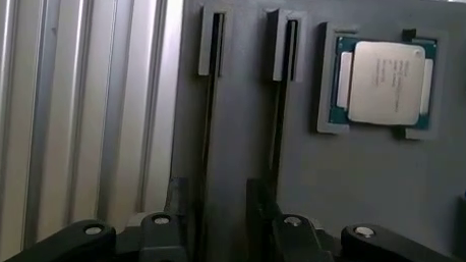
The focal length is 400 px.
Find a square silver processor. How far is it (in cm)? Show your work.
Location: (386, 89)
Endpoints: (383, 123), (390, 43)
Apparent size = √((390 - 383)² + (123 - 43)²) = 80 px
True size ≈ 4.1 cm
Depth = focal length × true size / apparent size = 400 × 4.1 / 80 = 20.5 cm
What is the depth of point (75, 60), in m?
0.22
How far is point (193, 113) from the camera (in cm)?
22.0
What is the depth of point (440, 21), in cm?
21.7
